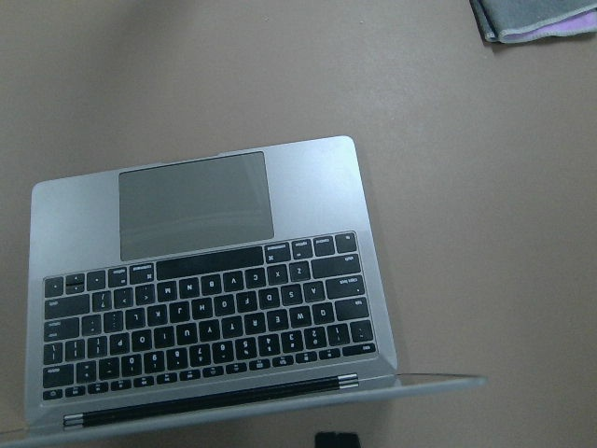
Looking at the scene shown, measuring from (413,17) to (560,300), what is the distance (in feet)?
1.00

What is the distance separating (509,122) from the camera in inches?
15.90

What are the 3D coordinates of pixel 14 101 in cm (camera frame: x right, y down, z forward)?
(-29.3, -12.5, 44.1)

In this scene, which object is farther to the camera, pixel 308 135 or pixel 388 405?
pixel 308 135

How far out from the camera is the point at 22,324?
0.38 m

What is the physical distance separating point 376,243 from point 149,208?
0.673 ft

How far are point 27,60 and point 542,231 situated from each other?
53.6 cm

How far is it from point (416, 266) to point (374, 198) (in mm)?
71

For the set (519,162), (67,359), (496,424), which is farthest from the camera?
(519,162)

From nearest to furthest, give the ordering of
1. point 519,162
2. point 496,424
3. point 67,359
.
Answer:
point 496,424
point 67,359
point 519,162

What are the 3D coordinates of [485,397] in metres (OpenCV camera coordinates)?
(0.146, 0.137, 0.339)

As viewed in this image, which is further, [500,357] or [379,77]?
[379,77]

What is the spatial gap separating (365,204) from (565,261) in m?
0.17

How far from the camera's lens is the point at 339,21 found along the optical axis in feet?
1.47

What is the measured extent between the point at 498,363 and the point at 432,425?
7.2 centimetres

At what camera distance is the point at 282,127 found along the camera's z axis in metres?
0.41

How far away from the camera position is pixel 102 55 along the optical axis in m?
0.45

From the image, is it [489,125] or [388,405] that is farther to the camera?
[489,125]

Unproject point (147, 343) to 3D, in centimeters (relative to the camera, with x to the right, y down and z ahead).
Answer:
(-12.5, 9.9, 35.5)

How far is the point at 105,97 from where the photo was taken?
43.6 centimetres

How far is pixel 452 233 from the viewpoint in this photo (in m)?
0.38

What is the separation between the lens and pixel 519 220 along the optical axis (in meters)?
0.38

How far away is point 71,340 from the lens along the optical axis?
0.36m
